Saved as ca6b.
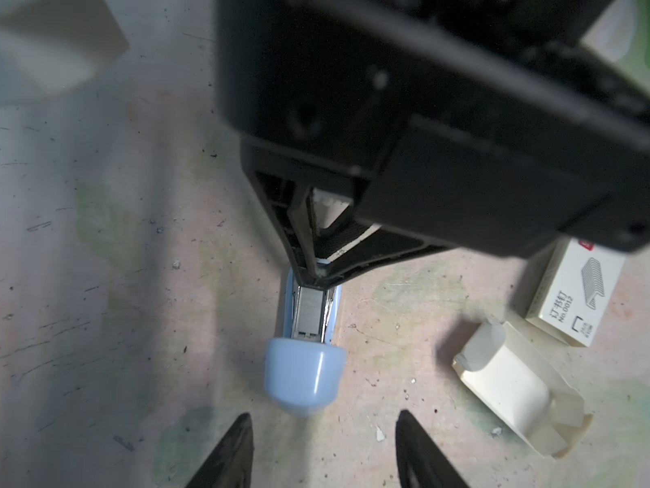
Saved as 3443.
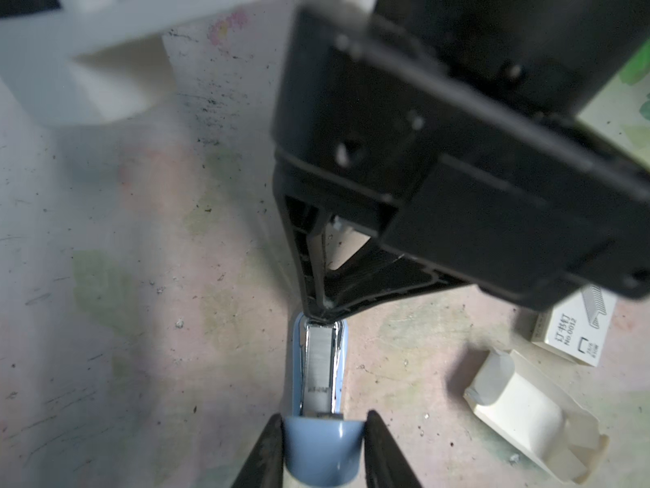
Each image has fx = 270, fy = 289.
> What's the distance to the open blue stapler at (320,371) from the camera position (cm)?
Around 13.3 cm.
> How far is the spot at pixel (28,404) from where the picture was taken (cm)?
Around 13.2 cm.
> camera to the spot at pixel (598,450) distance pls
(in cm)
Around 12.5 cm.
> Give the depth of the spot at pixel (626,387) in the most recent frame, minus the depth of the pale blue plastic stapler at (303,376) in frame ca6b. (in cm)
4.1 cm.
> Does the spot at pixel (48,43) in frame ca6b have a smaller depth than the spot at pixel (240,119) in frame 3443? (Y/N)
Y.
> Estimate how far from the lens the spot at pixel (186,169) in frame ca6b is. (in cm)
Around 15.2 cm.
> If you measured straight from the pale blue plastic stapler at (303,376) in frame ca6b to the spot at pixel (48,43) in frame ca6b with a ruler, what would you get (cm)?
Around 11.0 cm.
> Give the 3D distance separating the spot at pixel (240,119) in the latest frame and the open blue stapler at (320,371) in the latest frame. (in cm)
Around 13.7 cm.
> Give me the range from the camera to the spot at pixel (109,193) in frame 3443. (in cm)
Around 15.2 cm.
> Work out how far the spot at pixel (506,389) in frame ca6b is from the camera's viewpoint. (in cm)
Around 14.3 cm.
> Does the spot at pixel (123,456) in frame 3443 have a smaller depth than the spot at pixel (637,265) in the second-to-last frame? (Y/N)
Y.
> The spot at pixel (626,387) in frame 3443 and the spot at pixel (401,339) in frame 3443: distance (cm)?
Around 12.9 cm.
